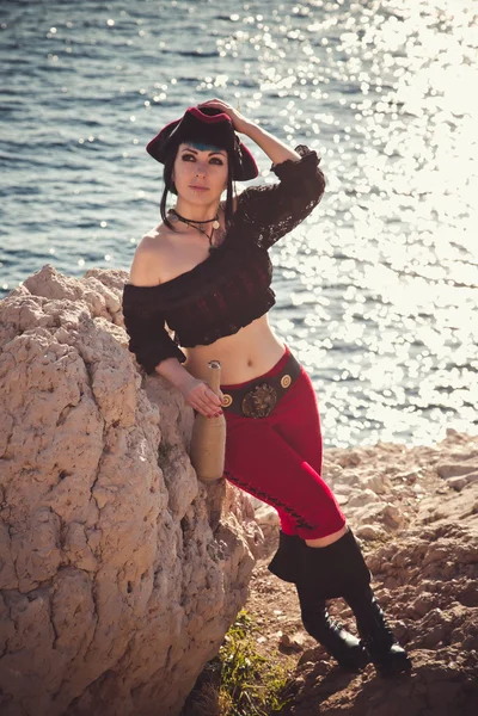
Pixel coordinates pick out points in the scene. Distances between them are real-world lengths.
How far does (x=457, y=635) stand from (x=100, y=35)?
1497cm

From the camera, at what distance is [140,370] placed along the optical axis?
191 inches

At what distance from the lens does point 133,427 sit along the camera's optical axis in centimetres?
450

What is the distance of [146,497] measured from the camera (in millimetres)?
4379

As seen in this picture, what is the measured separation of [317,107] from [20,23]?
5814 mm

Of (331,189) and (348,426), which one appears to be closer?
(348,426)

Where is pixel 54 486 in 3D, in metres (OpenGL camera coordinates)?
(-0.73, -0.51, -4.22)

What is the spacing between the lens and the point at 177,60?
17.1 m

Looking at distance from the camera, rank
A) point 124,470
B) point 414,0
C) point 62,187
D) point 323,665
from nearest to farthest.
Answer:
1. point 124,470
2. point 323,665
3. point 62,187
4. point 414,0

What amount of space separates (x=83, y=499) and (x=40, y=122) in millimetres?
10948

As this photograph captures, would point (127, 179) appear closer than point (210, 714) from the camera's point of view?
No

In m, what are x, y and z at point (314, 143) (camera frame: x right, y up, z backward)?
(1.00, 2.83, -14.12)

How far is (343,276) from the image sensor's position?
11594mm

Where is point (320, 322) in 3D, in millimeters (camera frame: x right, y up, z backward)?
(827, 356, -10820)

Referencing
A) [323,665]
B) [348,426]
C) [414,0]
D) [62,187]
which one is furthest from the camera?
[414,0]

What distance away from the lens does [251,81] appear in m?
16.2

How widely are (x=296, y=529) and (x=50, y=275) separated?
1586 mm

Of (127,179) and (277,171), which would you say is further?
(127,179)

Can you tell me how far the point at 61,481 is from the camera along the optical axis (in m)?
4.23

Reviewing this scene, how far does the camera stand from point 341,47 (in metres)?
17.8

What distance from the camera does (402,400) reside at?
9875 mm

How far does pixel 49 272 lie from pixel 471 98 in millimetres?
12154

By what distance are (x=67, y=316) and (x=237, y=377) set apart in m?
0.83
